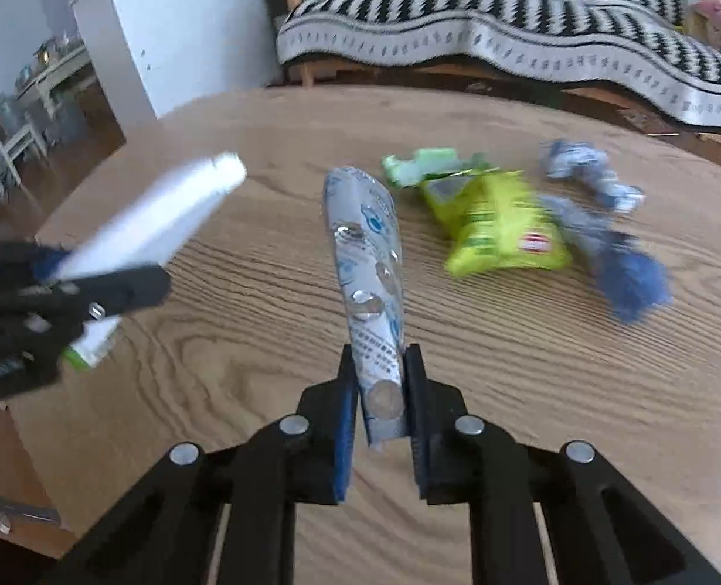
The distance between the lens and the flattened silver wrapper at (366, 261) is 5.1 inches.
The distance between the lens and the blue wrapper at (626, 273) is 6.2 inches.
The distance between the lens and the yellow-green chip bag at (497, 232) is 7.3 inches.
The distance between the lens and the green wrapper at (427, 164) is 9.8 inches.
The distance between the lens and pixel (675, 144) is 37.2 inches.
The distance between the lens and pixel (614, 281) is 6.4 inches.
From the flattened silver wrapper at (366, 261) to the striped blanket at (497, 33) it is 34.8 inches.
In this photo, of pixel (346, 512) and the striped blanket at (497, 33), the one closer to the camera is pixel (346, 512).
